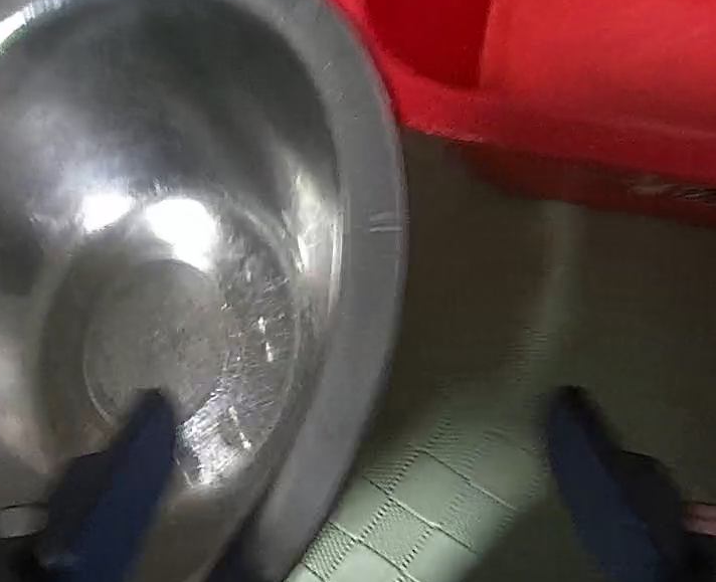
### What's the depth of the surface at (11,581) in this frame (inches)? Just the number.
2.5

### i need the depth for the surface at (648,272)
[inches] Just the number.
6.7

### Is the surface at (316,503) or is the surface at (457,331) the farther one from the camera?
surface at (457,331)

